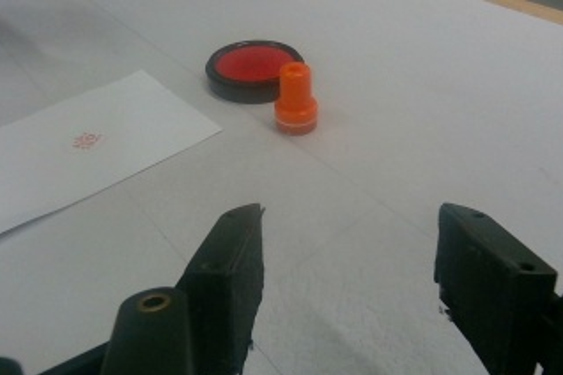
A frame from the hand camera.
(1) Ignore everything else; how wide is the stamp at column 296, row 99?
Solution: 2.3 centimeters
(2) Longest visible extent of the stamp at column 296, row 99?
Solution: 4.1 centimeters
(3) How far away does the stamp at column 296, row 99 sit from the point where this was shot?
Solution: 22.0 centimeters
